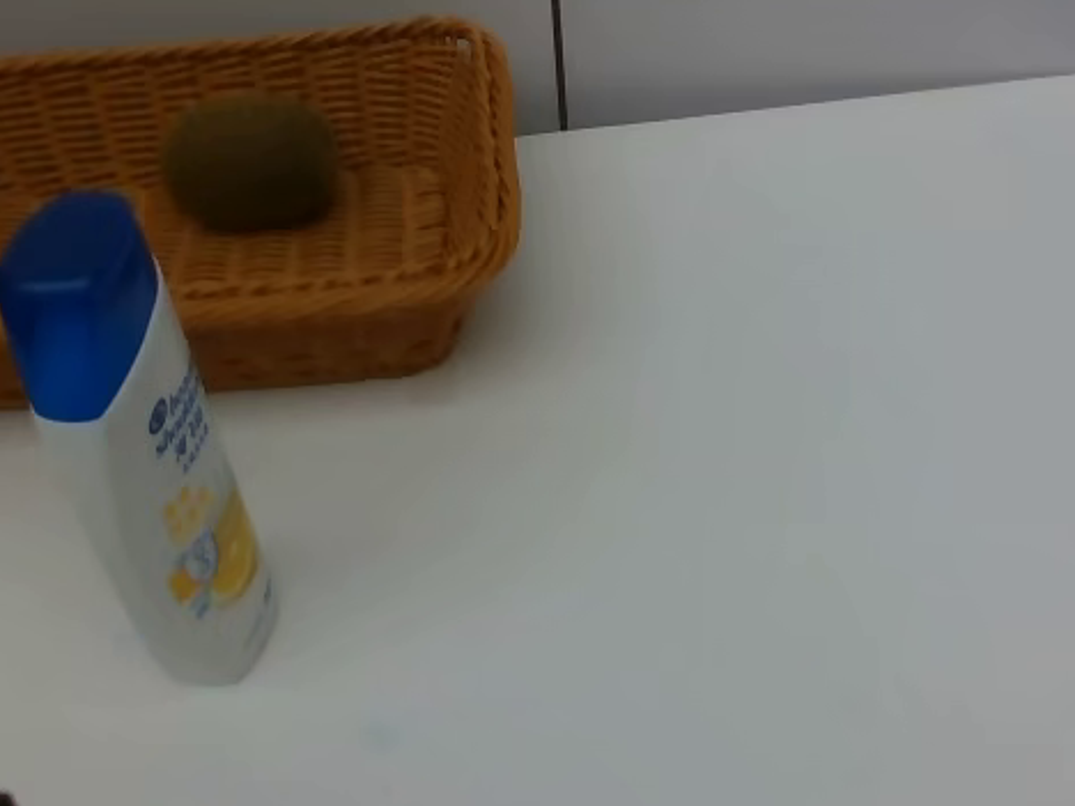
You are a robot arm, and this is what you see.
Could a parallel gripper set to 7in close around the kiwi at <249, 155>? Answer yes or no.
yes

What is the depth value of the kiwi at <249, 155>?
Estimated at 625mm.

